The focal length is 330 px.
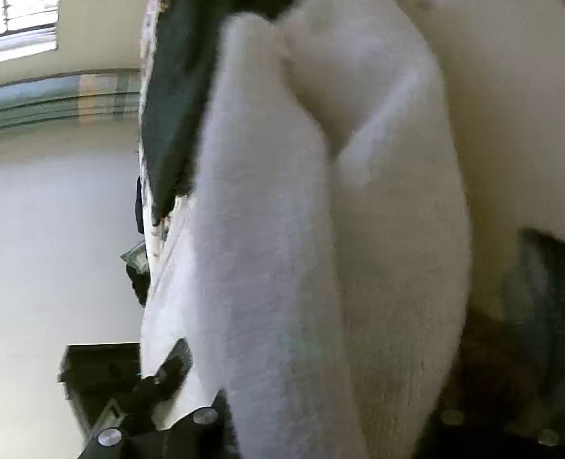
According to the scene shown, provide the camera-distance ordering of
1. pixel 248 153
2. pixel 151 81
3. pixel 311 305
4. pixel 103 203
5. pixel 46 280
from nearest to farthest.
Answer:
pixel 311 305
pixel 248 153
pixel 151 81
pixel 46 280
pixel 103 203

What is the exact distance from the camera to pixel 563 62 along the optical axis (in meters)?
0.071

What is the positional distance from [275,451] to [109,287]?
2.150 m

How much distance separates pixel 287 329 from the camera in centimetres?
7.3

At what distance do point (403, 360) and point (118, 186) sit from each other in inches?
92.68

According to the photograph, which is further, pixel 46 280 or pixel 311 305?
pixel 46 280

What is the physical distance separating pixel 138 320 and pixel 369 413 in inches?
85.29

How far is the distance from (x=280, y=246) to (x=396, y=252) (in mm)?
31

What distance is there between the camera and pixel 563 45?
0.070 m

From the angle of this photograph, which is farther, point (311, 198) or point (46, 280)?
point (46, 280)

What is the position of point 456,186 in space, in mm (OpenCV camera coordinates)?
(52, -14, 88)

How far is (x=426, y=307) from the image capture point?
8.0 centimetres

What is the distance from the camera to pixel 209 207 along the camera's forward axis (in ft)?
0.307

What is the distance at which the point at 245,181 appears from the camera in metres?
0.093

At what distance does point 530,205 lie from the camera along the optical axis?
8.9 cm

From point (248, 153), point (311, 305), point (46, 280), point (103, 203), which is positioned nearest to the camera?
point (311, 305)

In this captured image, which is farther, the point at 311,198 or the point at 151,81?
the point at 151,81

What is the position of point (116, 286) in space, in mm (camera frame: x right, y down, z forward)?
(-1093, 332, 1906)

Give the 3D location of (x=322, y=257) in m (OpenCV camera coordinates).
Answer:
(0.010, 0.007, 0.079)

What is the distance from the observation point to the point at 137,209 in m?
2.050

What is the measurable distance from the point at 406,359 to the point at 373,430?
0.021 metres

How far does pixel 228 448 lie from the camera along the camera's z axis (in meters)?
0.071

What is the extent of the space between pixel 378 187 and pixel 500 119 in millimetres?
63
